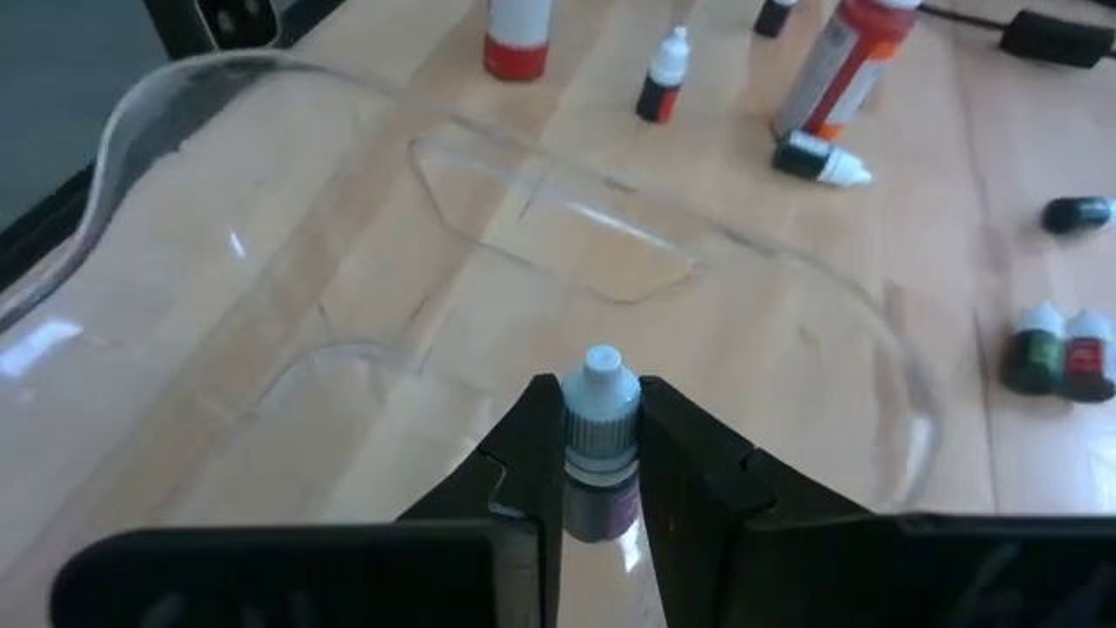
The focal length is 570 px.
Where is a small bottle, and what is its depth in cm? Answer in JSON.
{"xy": [808, 157], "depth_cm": 28.6}
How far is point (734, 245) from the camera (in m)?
0.26
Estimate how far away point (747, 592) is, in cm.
6.0
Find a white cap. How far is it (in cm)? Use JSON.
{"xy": [602, 384], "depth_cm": 9.5}
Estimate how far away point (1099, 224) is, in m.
0.30
